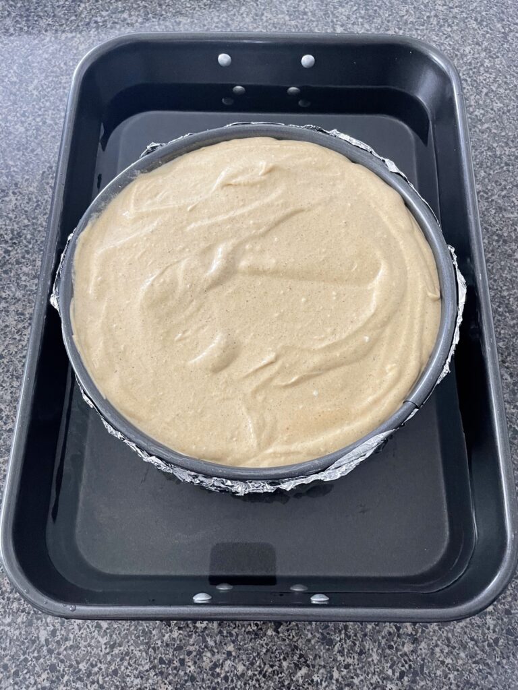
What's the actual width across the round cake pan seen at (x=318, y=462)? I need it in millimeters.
230 millimeters.
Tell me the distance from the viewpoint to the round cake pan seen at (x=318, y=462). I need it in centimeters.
46.0 centimeters.
